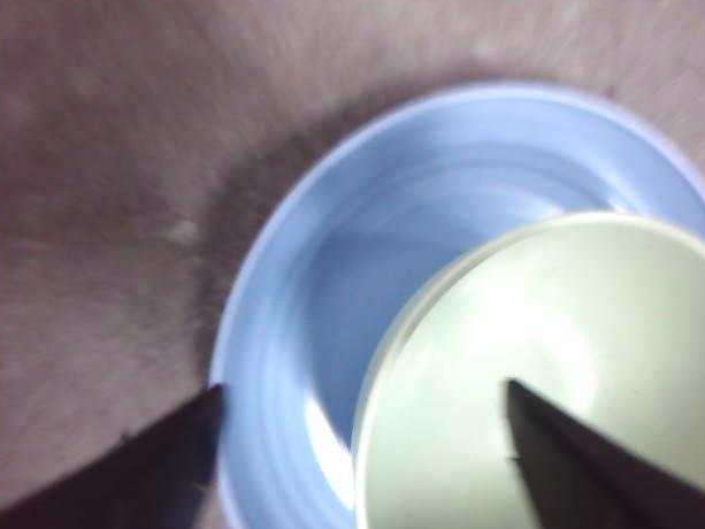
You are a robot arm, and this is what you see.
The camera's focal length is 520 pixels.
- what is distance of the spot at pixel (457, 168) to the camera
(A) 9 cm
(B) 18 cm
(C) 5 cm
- (B) 18 cm
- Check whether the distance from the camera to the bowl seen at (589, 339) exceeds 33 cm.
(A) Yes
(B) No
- (B) No
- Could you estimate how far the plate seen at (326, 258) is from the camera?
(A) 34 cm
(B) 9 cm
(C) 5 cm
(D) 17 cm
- (D) 17 cm
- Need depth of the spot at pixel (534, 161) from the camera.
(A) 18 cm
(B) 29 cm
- (A) 18 cm
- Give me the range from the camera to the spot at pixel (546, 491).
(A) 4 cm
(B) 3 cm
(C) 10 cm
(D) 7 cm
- (C) 10 cm
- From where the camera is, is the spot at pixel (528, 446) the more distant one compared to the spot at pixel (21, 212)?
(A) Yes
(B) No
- (B) No
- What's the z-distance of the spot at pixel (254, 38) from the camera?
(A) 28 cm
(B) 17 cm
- (B) 17 cm
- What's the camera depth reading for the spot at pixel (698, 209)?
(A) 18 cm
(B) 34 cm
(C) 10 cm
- (A) 18 cm
